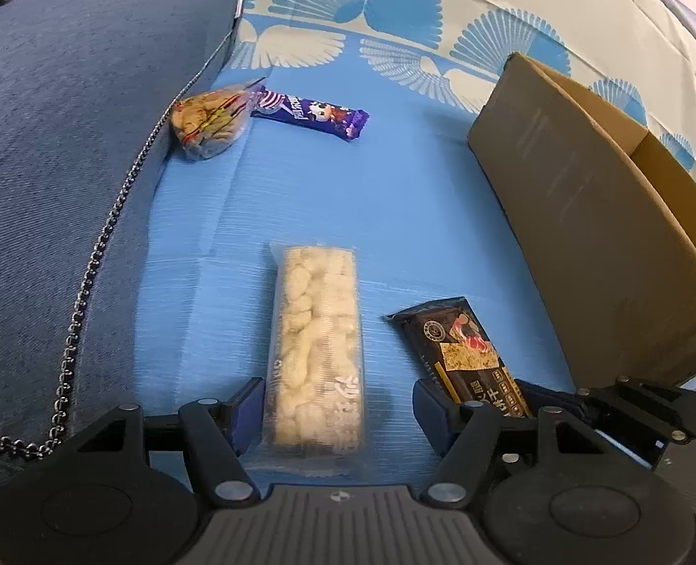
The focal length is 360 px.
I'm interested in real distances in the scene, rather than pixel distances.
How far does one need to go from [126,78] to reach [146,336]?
0.148 m

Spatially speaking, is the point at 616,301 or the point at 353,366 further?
the point at 616,301

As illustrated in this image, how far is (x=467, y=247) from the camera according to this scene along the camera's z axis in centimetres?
28.0

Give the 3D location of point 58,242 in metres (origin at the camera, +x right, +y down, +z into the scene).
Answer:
(-0.121, -0.019, 0.115)

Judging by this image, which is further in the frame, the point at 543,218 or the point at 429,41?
the point at 429,41

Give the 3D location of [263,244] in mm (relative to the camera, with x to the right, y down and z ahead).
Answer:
(-55, -25, 229)

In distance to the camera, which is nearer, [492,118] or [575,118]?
[575,118]

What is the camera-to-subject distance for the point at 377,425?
6.88 inches

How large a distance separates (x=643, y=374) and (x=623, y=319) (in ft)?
0.131

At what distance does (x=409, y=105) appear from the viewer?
1.380 feet

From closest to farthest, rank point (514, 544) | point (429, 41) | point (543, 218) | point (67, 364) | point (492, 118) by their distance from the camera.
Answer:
point (514, 544) → point (67, 364) → point (543, 218) → point (492, 118) → point (429, 41)

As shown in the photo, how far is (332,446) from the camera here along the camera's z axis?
13.9cm

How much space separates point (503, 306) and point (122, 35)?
30.9cm

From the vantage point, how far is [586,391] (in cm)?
15.8

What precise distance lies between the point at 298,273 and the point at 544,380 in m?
0.183

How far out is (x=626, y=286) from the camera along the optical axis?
186 millimetres

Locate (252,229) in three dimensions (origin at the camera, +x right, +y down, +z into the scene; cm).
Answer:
(-6.4, -3.6, 23.6)

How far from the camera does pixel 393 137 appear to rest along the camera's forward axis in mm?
356

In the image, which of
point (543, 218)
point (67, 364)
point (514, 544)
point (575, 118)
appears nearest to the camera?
point (514, 544)

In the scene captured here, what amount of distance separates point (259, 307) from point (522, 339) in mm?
182

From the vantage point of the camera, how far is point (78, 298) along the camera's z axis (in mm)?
129

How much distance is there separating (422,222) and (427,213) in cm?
1.4

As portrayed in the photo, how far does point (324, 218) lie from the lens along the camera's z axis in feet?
0.844
